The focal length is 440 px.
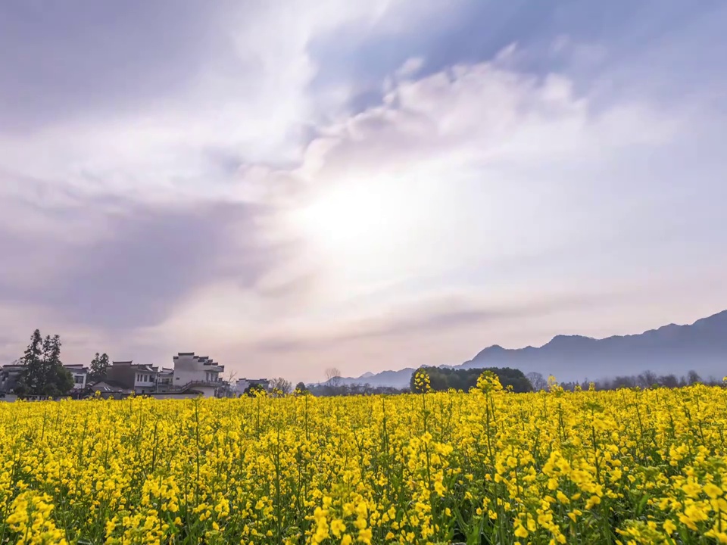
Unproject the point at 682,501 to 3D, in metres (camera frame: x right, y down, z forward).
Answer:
(2.97, 2.16, 4.43)

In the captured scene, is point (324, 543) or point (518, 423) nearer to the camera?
point (324, 543)

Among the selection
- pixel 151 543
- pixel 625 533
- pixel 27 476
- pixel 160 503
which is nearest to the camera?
pixel 625 533

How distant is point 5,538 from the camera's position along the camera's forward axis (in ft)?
22.3

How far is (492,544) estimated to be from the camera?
580 cm

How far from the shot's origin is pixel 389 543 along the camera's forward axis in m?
5.59

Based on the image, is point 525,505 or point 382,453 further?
point 382,453

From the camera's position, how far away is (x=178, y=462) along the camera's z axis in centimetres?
828

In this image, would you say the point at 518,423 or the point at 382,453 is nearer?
the point at 382,453

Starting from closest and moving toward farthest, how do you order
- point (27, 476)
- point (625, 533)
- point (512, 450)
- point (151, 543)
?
1. point (625, 533)
2. point (151, 543)
3. point (512, 450)
4. point (27, 476)

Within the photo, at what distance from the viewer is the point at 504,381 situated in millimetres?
62841

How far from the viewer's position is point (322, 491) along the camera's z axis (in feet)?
20.0

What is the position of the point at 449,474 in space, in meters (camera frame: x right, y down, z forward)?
(1.44, 3.48, 7.78)

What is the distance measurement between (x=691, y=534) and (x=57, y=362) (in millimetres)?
89649

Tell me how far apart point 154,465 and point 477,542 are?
6.05m

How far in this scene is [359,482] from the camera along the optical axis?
5.68 m

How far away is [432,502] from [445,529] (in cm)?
44

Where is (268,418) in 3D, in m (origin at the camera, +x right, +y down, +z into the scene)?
(-3.64, 5.50, 16.40)

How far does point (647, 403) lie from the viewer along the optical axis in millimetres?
15242

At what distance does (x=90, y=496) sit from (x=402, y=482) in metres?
5.36

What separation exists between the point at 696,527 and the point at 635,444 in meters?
6.64

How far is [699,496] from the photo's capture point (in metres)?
4.47

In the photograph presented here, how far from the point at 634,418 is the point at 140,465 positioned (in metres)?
11.5
